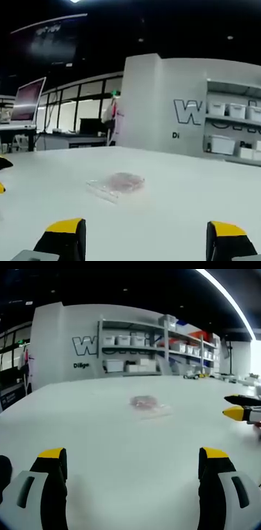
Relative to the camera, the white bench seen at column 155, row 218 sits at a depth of 0.2m.
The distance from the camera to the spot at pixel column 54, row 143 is 2.4m.
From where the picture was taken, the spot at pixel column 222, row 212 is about 0.2m away.
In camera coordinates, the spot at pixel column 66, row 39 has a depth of 2.5m.
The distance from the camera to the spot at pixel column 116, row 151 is 1.0m.
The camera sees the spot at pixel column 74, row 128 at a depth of 4.7m.
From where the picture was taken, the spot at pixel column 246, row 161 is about 1.7m away.
